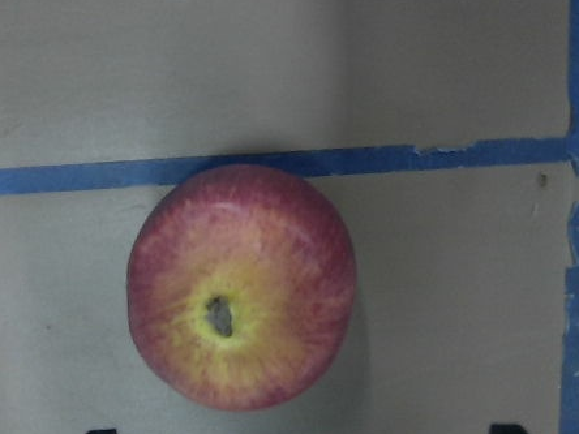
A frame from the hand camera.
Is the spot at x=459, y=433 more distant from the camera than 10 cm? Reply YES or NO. YES
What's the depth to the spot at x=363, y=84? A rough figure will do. about 22 cm
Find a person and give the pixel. can't see any person
